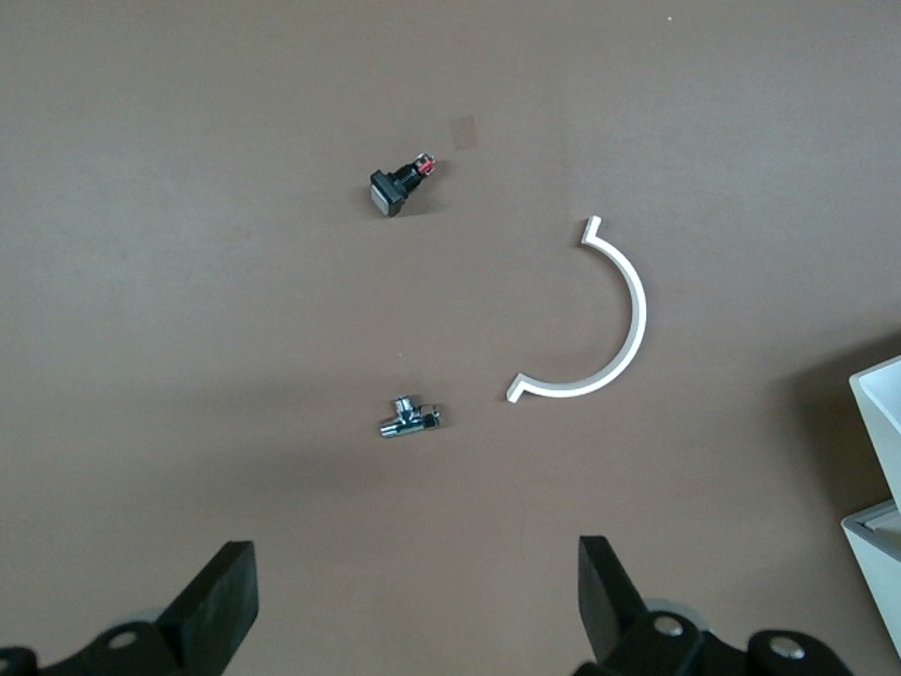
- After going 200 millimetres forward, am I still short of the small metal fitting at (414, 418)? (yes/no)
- yes
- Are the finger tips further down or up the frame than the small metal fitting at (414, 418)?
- down
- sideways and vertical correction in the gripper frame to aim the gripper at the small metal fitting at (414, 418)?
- 30 millimetres left and 45 millimetres down
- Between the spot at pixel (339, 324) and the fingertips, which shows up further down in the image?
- the fingertips
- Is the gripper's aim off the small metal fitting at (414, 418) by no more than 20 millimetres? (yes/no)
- no
